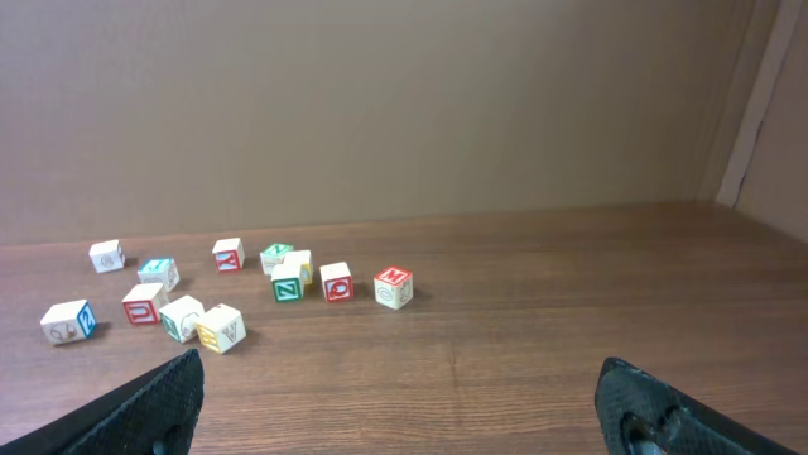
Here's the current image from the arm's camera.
From the wrist camera view, is the pale wooden cube @ (68, 322) on the gripper's left side? (yes/no) -> Yes
how far forward along the approach axis is the pale wooden cube @ (68, 322) relative to the finger tips
No need to be exact. -> ~244 mm
